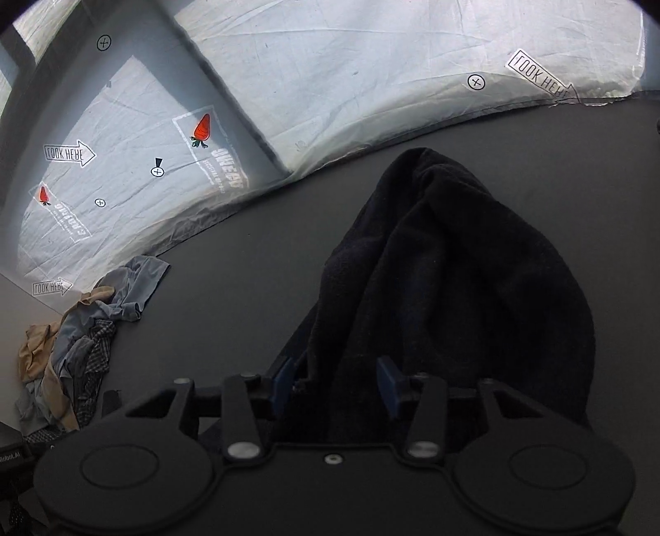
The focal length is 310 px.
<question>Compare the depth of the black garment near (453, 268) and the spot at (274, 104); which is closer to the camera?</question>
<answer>black garment near (453, 268)</answer>
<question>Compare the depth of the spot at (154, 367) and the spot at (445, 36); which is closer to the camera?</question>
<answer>spot at (445, 36)</answer>
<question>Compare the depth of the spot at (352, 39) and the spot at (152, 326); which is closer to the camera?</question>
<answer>spot at (352, 39)</answer>
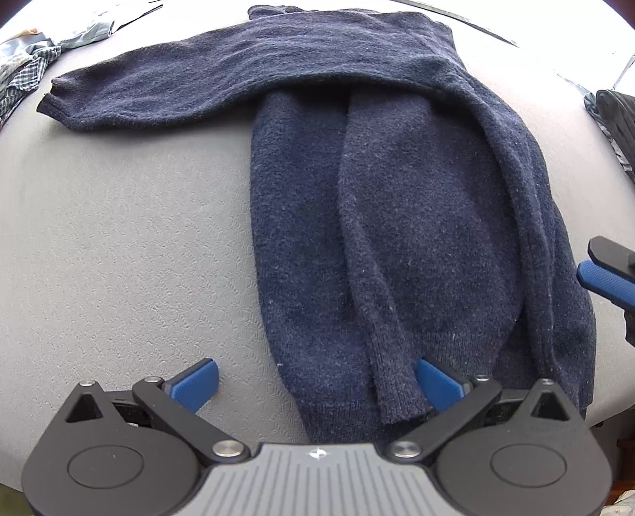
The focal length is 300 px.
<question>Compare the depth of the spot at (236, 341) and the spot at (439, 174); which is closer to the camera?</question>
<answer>spot at (236, 341)</answer>
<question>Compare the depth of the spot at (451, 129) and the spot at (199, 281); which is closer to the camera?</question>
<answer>spot at (199, 281)</answer>
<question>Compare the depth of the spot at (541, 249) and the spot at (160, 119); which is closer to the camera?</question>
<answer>spot at (541, 249)</answer>
